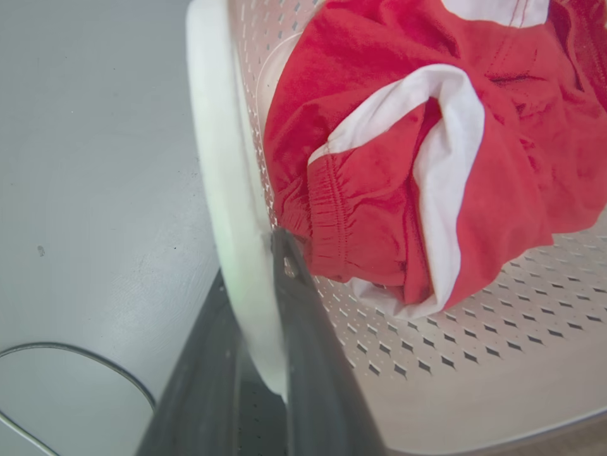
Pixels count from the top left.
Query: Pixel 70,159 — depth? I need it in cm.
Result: 34.5cm.
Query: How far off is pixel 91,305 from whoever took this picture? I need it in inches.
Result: 12.5in.
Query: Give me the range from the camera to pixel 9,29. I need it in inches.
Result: 13.6in.
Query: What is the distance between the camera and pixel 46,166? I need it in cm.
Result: 34.1cm.
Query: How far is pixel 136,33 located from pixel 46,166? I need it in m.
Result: 0.202m.
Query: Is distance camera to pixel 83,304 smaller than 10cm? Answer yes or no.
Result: No.
